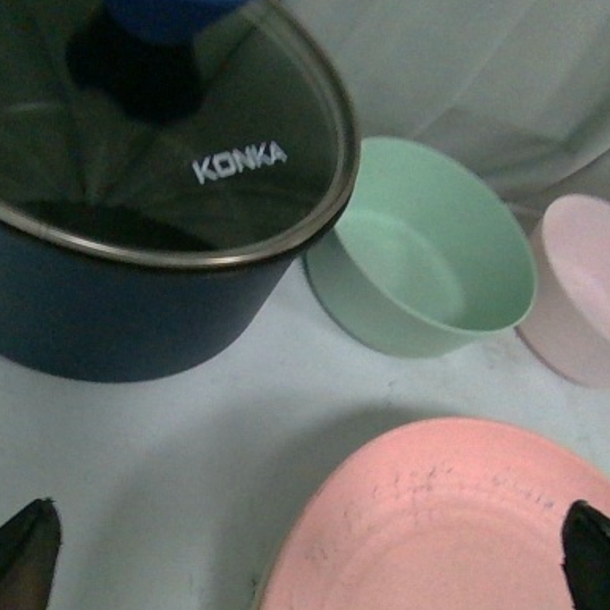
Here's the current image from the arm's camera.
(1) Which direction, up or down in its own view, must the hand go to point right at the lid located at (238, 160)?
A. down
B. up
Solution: B
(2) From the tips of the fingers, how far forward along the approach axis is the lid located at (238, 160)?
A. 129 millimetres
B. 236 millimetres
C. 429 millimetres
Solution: A
